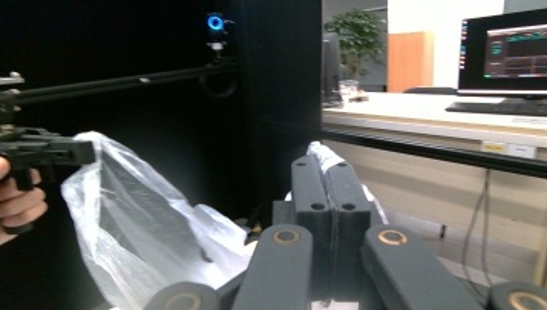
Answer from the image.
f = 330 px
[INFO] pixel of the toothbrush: Toothbrush not found
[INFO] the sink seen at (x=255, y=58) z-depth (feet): Sink not found
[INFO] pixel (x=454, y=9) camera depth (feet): 11.7
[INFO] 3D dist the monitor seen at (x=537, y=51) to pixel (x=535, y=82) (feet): 0.4
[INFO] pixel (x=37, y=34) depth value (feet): 3.7
